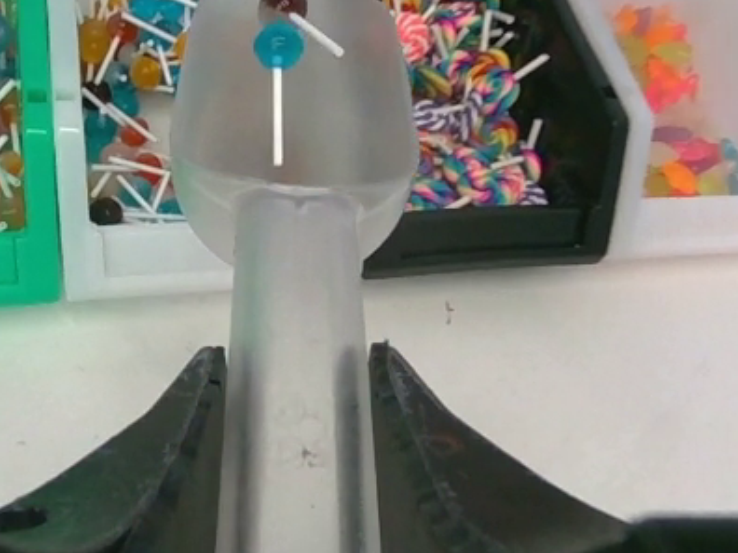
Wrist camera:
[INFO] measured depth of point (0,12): 0.362 m.
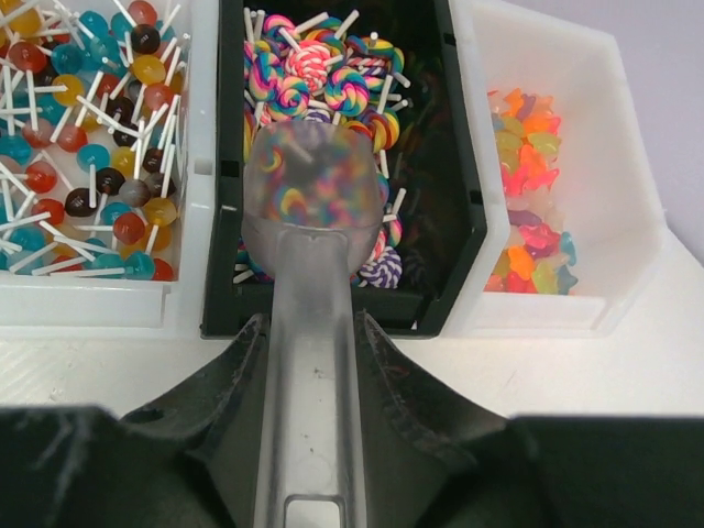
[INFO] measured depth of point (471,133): 0.239 m.
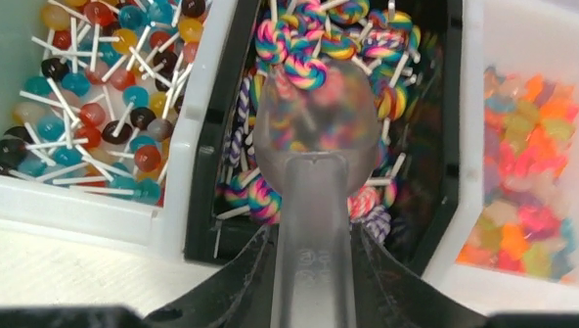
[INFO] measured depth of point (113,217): 0.203 m.
